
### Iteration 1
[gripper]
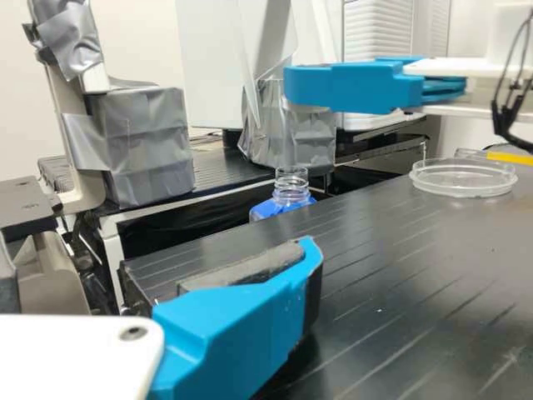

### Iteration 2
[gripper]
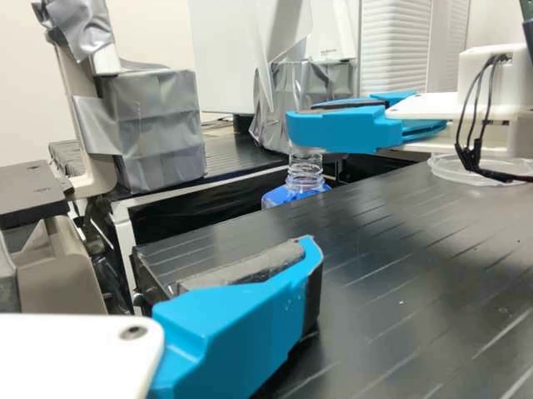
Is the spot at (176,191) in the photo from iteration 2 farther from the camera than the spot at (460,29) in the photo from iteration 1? nope
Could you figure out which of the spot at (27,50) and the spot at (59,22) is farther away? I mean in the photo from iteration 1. the spot at (27,50)
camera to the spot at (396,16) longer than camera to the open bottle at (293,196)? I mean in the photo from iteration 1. yep
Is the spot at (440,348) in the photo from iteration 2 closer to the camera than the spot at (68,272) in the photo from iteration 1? yep
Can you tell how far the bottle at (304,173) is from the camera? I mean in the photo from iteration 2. approx. 36.4 cm
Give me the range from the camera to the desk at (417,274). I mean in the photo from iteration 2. approx. 19.9 cm
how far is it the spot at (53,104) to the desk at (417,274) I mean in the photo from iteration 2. approx. 106.5 cm
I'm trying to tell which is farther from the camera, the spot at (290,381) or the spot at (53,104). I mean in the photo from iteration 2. the spot at (53,104)
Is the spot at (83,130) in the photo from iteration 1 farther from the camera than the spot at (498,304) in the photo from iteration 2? yep
